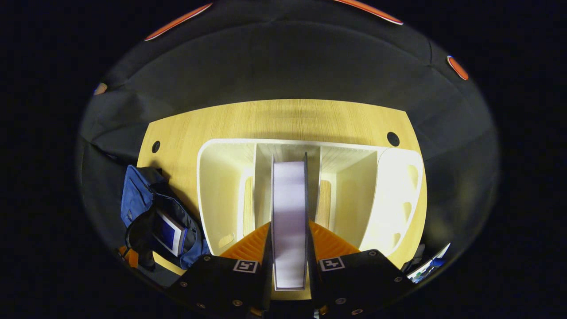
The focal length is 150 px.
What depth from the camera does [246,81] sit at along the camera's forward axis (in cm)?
28.2

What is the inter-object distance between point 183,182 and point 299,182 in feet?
1.265

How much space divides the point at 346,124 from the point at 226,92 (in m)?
0.363

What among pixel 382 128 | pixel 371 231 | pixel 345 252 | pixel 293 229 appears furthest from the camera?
pixel 382 128

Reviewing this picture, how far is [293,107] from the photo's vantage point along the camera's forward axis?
0.398 meters

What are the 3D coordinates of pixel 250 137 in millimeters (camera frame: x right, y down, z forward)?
(-91, -79, 379)

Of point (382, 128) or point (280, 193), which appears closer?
point (280, 193)

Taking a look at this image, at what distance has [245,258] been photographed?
0.077m

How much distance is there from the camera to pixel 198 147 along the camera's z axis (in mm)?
377

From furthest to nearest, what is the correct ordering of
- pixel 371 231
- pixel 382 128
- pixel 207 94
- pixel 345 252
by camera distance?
1. pixel 382 128
2. pixel 207 94
3. pixel 371 231
4. pixel 345 252

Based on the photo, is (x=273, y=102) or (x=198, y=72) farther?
(x=273, y=102)

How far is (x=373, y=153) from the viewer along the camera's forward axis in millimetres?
172

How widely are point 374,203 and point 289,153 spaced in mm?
150

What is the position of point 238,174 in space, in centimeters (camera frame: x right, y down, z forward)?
(-10.8, 3.2, 32.8)

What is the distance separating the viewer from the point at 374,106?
0.390m

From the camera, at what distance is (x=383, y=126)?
373 mm

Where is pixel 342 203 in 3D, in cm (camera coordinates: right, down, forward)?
(12.6, 9.9, 27.6)

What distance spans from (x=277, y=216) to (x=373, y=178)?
5.69 inches

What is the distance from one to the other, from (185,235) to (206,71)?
1.588 ft

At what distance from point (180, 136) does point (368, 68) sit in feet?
1.937

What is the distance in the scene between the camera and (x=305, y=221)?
13.2 centimetres

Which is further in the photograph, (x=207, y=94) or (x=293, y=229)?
(x=207, y=94)

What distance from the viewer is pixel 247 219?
32.3cm
